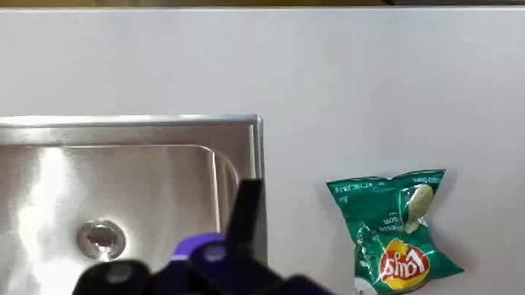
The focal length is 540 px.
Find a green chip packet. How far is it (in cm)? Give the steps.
Pixel: (396, 235)
Edges: (386, 178), (411, 291)
Size in pixels = √((411 - 386)² + (291 - 178)²) = 116 px
True size ≈ 13.9 cm
Depth = focal length · true size / size in pixels = 540 · 13.9 / 116 = 64.7 cm
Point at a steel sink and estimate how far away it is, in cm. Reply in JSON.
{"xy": [148, 194], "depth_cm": 64.9}
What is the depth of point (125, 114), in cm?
58.2
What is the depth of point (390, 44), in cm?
56.4
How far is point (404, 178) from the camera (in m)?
0.607
